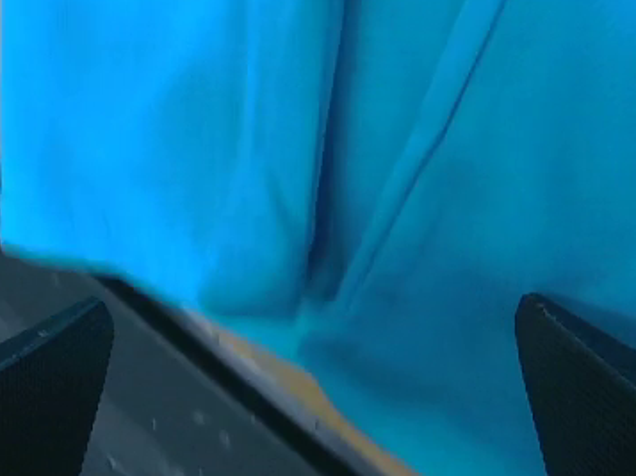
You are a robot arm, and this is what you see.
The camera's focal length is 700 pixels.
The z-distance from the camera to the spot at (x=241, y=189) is 16.7 cm.
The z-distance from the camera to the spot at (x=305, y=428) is 19.7 cm.
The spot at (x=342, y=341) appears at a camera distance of 17.6 cm.
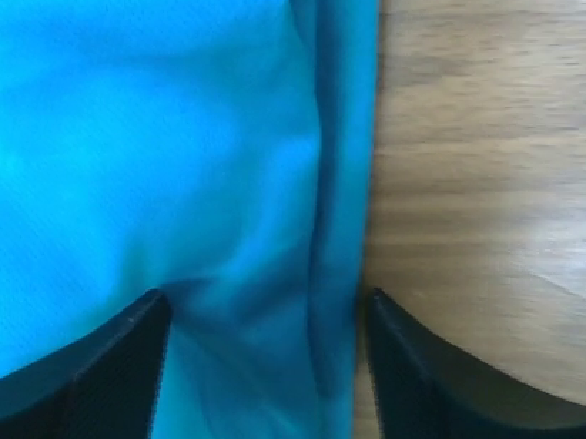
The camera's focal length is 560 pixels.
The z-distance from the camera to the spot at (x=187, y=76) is 12.1 cm.
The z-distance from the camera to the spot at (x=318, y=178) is 13.6 cm.
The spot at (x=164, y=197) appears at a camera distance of 13.1 cm.
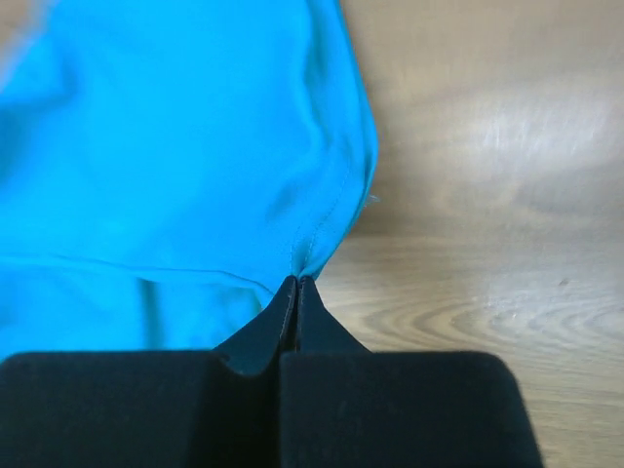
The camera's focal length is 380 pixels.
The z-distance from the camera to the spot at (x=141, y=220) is 25.4 cm.
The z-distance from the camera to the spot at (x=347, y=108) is 21.1 cm.
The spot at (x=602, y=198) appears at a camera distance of 18.9 cm.
